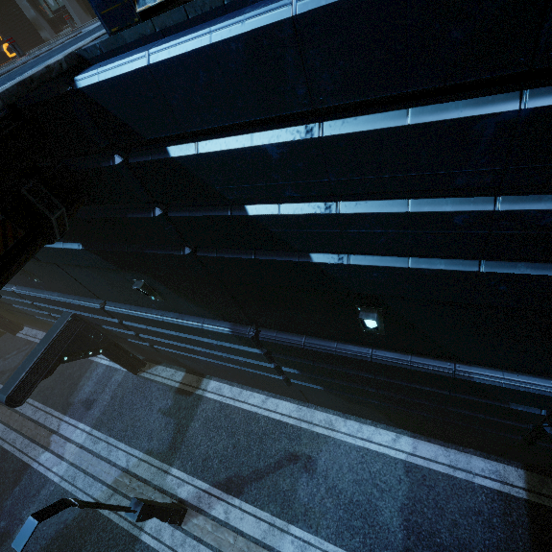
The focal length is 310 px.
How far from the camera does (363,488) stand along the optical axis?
33.1 feet

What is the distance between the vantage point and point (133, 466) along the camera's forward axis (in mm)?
12806

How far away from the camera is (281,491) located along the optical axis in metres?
10.7

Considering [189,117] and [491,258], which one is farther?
[491,258]

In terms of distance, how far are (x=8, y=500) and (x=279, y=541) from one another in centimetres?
1248

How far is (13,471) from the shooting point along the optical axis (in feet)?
47.2

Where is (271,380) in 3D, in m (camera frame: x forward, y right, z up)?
(10.47, -0.17, -3.50)

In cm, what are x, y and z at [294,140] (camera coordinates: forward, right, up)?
(297, 18, 133)

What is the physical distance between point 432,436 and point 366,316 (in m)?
7.44

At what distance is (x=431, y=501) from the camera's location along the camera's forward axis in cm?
940

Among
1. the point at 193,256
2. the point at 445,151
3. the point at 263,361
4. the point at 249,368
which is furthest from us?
the point at 249,368

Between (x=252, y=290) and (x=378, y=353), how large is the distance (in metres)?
2.93

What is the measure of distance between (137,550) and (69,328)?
27.2 ft

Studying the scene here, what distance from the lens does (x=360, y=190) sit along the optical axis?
3.19 metres

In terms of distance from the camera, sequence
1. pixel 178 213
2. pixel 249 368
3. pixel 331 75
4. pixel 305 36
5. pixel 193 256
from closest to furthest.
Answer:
pixel 305 36 → pixel 331 75 → pixel 178 213 → pixel 193 256 → pixel 249 368

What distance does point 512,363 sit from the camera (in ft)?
17.3

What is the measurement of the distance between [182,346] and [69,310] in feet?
18.1

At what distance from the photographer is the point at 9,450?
15.2 m

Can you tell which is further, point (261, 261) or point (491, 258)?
point (261, 261)

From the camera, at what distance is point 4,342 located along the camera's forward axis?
2086 cm

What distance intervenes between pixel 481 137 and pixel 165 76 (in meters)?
2.84

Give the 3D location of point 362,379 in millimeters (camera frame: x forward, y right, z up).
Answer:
(7568, 2080, -2492)

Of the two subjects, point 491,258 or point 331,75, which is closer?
point 331,75
